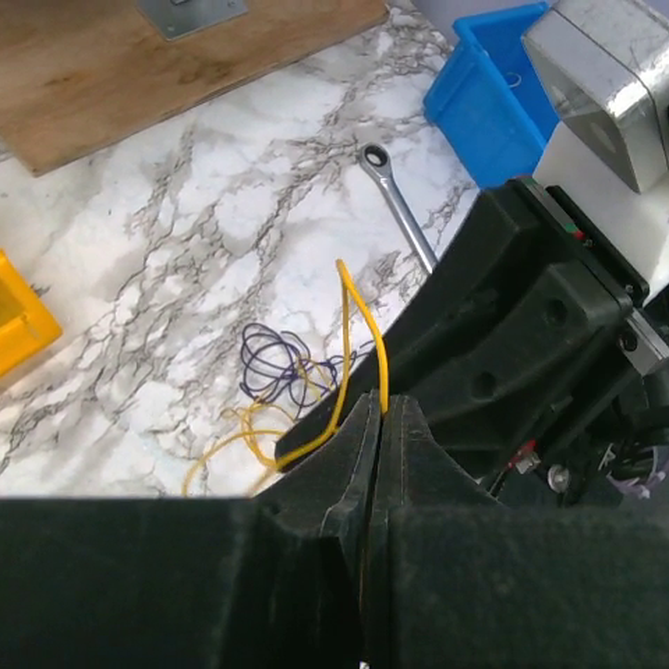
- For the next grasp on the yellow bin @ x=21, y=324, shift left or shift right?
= left
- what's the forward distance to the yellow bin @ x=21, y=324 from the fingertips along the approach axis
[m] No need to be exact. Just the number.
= 0.16
